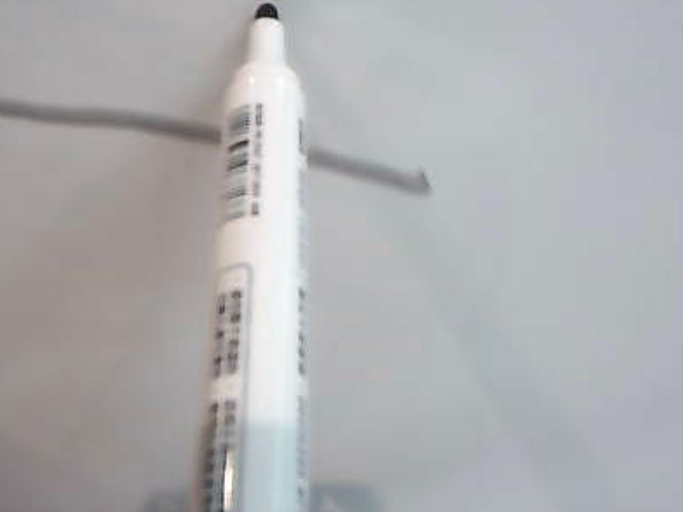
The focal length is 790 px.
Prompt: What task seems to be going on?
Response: drawing a line with a marker

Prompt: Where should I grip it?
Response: around the barrel, away from the tip

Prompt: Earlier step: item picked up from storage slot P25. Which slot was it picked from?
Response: slot P25

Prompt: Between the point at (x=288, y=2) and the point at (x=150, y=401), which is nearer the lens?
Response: The point at (x=288, y=2)

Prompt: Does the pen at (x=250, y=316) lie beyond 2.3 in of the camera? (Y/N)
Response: Y

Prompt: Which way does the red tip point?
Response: The tip is black, not red, and it points toward the top of the photo.

